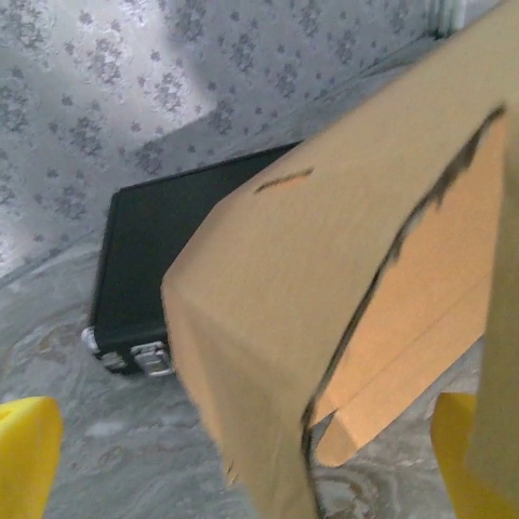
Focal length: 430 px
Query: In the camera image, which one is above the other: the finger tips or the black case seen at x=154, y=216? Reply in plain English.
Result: In the camera image, the black case seen at x=154, y=216 is above the finger tips.
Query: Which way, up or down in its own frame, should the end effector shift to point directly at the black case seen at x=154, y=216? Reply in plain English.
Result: To aim directly at the black case seen at x=154, y=216, the end effector must shift, in its own frame, down.
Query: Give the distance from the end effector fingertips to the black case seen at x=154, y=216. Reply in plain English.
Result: From the end effector fingertips to the black case it is 34 cm.
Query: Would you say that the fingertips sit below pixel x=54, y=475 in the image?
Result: No.
